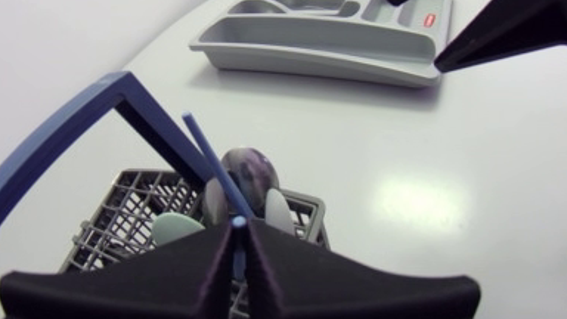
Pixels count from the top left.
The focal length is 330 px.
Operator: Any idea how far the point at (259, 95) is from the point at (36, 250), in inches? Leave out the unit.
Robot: 14.9
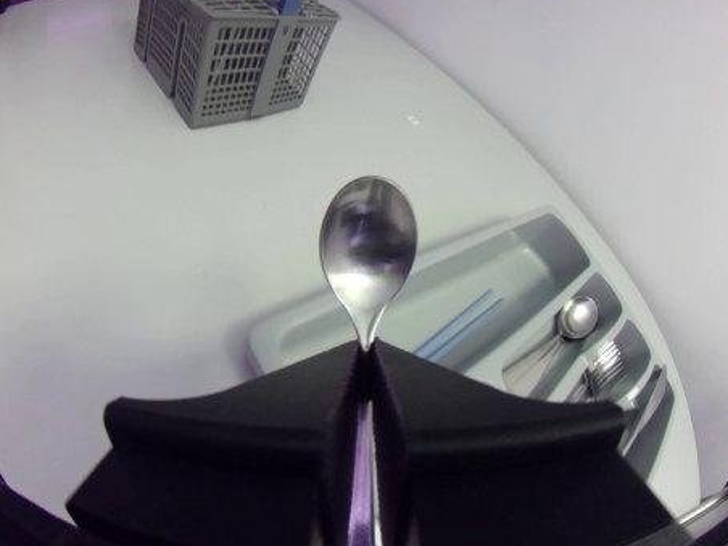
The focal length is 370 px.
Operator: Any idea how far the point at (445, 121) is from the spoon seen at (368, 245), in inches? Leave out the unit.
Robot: 19.6
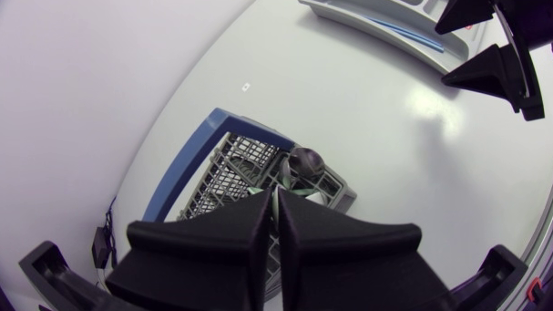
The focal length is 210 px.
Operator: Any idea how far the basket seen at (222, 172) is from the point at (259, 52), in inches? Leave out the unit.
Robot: 12.8
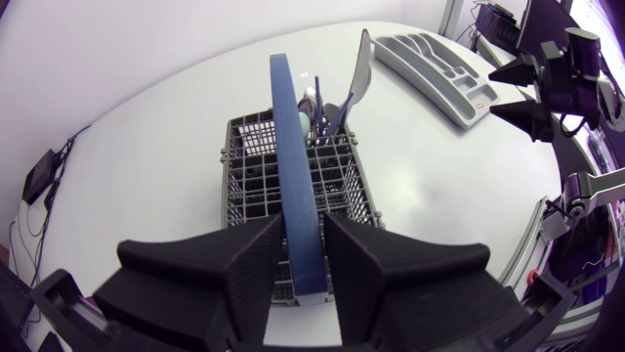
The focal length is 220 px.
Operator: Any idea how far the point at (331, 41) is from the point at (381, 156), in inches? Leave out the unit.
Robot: 17.8
